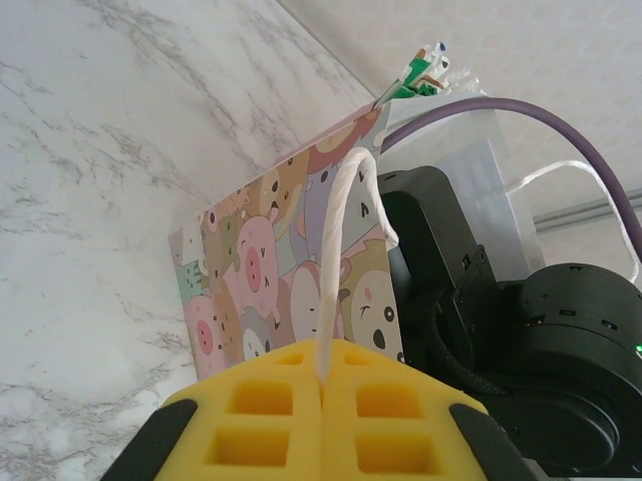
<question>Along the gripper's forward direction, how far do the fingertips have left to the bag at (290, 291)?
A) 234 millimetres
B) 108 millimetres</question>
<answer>B</answer>
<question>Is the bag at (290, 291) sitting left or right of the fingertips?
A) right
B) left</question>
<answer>B</answer>
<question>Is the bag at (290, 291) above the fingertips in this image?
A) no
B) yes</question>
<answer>B</answer>
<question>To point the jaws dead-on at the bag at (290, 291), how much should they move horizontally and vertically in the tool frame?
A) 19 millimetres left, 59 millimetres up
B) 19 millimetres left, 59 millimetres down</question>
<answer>B</answer>
